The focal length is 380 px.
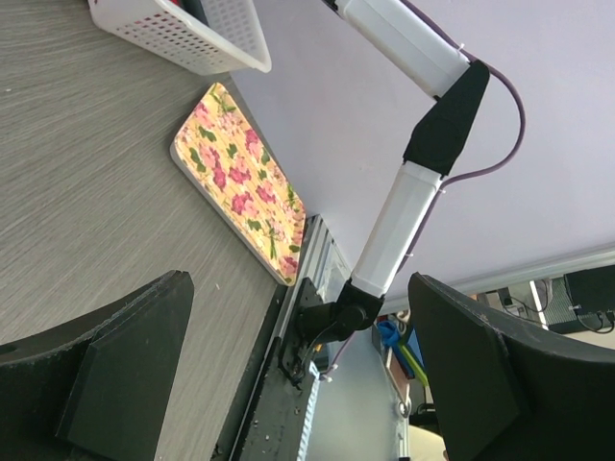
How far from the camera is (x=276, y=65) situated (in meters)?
0.707

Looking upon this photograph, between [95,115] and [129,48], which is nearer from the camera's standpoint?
[95,115]

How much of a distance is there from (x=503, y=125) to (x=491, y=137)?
2.9cm

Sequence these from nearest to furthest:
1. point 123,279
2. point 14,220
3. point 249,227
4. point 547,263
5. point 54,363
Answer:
point 54,363 < point 14,220 < point 123,279 < point 249,227 < point 547,263

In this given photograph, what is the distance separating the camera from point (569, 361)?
60 millimetres

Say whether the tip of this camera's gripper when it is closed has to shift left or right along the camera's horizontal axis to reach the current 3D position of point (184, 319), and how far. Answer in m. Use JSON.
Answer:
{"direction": "left", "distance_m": 0.042}

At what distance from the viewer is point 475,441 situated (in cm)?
9.3

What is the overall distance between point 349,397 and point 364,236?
13.82 inches

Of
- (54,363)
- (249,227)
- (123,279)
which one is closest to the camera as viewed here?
(54,363)

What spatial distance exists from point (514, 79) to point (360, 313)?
489mm

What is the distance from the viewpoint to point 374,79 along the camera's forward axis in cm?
69.1

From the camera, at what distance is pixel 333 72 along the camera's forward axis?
697mm

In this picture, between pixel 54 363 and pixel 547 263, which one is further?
pixel 547 263

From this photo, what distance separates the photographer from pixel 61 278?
300 millimetres

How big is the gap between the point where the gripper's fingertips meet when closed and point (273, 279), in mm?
457

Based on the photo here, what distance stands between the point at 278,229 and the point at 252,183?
91mm

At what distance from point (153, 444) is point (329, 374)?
1.910 ft

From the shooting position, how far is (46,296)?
0.937 ft

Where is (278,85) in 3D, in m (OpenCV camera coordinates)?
(-0.058, -0.283, 0.727)

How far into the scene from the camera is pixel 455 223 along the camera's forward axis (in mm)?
822

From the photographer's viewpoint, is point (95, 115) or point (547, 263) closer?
point (95, 115)

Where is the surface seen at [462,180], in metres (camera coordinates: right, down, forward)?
(0.314, -0.107, 0.765)

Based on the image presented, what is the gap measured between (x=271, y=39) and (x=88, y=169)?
46.3cm

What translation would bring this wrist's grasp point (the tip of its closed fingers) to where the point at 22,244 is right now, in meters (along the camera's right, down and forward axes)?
(-0.212, -0.009, 0.132)

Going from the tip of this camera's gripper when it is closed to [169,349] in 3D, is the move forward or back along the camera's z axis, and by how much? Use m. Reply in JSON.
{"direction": "back", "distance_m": 0.026}

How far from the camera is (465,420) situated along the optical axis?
0.321 ft

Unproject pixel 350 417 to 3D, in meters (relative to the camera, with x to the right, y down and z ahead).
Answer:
(0.077, 0.340, 0.691)
